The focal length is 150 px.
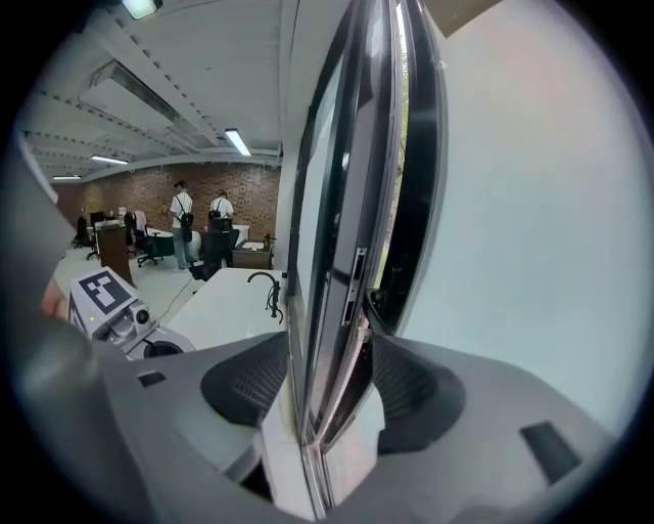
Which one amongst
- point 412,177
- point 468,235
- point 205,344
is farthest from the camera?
point 205,344

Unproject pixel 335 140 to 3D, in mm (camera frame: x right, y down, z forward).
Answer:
(12, -183, 204)

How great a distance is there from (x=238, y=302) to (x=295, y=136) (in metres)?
2.87

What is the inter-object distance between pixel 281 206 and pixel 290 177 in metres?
0.56

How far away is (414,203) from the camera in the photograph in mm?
184

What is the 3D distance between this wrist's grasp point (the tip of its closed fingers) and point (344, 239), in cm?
15.0

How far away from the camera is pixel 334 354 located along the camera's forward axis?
29.3cm

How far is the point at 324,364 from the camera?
0.30 m

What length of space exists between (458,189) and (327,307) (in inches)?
9.72

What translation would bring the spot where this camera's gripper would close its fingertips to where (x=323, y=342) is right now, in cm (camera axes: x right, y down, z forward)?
(-0.2, 11.2, 16.9)

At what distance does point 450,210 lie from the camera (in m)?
0.14

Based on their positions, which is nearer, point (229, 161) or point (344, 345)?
point (344, 345)

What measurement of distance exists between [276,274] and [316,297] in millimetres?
1528

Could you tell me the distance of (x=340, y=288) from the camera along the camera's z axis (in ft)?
0.82

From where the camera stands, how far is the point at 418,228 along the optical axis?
17.9cm

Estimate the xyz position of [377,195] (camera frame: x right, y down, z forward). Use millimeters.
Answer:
(78, -97, 223)

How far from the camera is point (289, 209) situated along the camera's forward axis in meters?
2.75

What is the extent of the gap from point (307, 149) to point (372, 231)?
1.84 m

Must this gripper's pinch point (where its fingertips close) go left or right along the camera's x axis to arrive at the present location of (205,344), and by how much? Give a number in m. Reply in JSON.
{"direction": "left", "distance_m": 0.713}

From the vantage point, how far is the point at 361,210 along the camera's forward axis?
0.729 ft

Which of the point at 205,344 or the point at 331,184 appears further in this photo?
the point at 205,344

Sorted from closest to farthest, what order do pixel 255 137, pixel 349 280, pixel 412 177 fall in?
1. pixel 412 177
2. pixel 349 280
3. pixel 255 137

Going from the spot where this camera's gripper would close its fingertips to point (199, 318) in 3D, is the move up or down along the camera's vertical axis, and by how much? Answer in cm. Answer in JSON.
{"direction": "down", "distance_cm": 38.7}

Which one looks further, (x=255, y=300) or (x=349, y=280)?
(x=255, y=300)

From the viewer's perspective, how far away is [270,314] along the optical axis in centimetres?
100.8

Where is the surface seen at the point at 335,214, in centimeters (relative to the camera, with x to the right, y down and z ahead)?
(1.2, -6.7, 22.8)

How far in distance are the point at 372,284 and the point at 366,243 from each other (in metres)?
0.07
